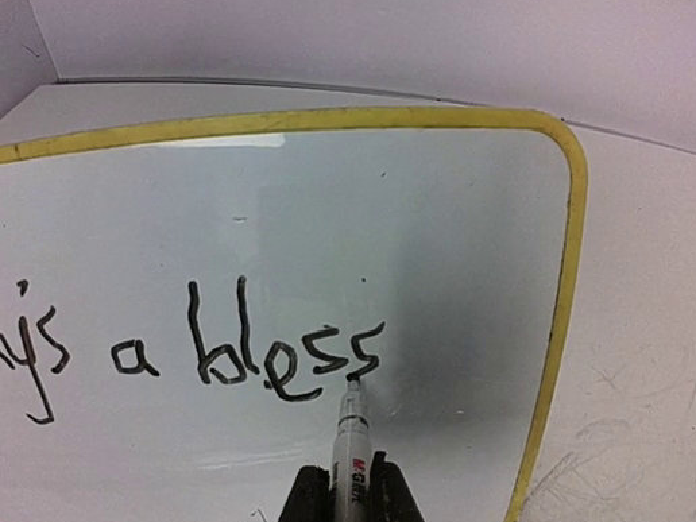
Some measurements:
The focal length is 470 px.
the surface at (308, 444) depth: 15.8 cm
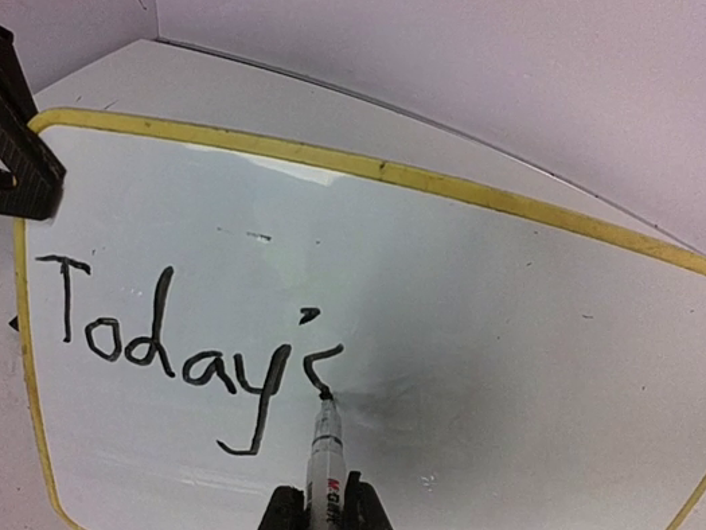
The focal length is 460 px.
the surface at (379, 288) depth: 13.1 cm
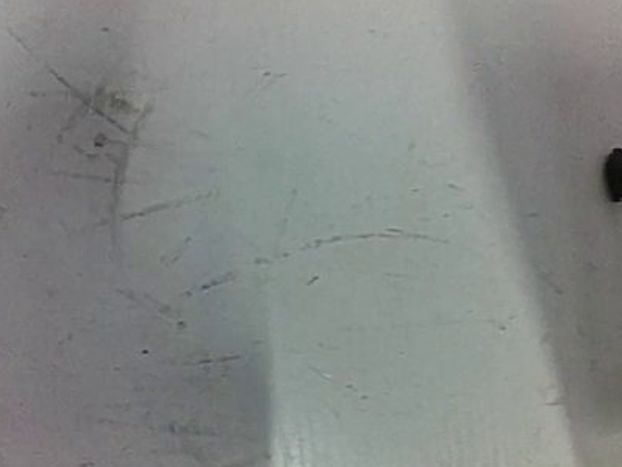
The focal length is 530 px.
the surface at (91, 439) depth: 14.5 cm
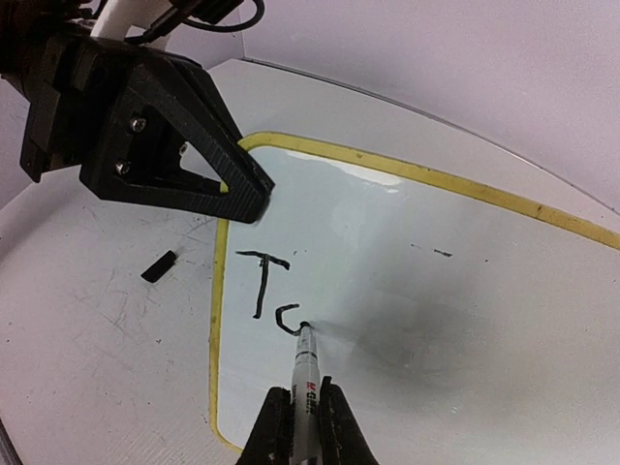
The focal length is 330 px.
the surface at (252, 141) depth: 13.1 cm
